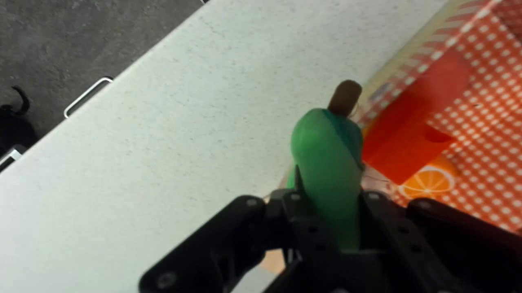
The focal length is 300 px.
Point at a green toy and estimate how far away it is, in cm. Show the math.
Pixel: (327, 135)
Edges: (298, 166), (363, 164)
Size in pixels = sqrt((363 - 298)**2 + (166 - 164)**2) = 65 px
True size ~ 3.0 cm
Distance = focal length * true size / size in pixels = 300 * 3.0 / 65 = 13.8 cm
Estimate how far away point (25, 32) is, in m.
1.170
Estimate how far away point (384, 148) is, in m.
0.276
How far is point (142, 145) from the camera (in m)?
0.349
